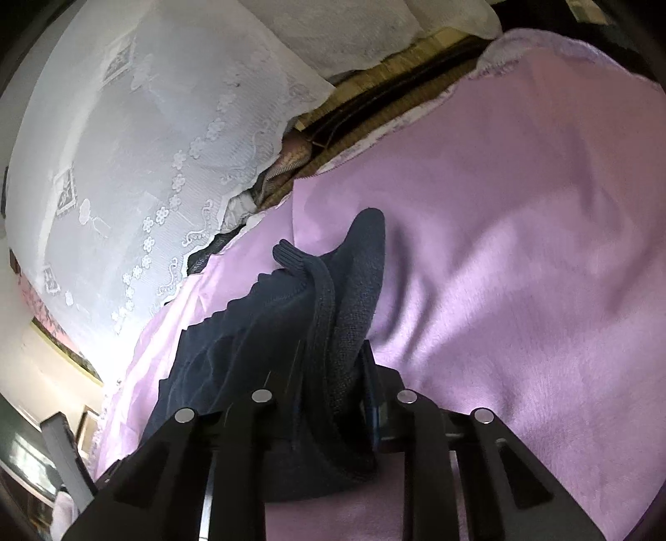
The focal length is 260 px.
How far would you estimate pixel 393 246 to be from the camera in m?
0.175

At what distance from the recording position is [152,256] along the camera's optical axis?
1.958 ft

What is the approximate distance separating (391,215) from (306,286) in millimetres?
91

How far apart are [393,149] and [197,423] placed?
271mm

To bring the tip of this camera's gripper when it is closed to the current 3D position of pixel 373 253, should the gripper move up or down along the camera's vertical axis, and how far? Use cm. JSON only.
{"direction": "up", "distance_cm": 5.4}

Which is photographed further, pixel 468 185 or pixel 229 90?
pixel 229 90

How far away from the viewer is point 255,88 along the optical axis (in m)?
0.345

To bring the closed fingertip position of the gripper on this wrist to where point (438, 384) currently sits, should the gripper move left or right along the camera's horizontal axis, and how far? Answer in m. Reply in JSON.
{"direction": "right", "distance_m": 0.045}

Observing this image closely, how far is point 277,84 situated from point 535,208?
1.439 feet

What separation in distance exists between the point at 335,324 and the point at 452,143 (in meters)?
0.183

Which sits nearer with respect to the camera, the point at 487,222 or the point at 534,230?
the point at 534,230

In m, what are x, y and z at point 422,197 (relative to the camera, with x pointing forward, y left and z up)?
(0.181, -0.066, 0.065)

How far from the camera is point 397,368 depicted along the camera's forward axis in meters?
0.121

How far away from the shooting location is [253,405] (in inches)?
2.92

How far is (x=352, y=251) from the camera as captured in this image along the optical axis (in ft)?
0.557

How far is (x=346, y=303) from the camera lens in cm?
14.2

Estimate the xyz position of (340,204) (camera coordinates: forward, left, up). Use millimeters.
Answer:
(253, -5, 80)

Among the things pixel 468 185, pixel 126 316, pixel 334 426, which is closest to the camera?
pixel 334 426

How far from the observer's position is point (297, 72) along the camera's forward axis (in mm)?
323

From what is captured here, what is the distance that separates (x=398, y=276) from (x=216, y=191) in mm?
499

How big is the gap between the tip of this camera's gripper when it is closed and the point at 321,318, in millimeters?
21

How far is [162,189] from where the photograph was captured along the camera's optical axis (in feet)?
1.606

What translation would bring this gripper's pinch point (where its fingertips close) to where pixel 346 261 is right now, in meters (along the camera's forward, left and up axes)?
(0.040, -0.006, 0.050)

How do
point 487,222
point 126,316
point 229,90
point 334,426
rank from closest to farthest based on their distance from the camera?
1. point 334,426
2. point 487,222
3. point 229,90
4. point 126,316

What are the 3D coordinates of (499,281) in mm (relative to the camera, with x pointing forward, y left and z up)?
(110, -82, 1)

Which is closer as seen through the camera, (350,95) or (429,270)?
(429,270)

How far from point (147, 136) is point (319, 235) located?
0.525 m
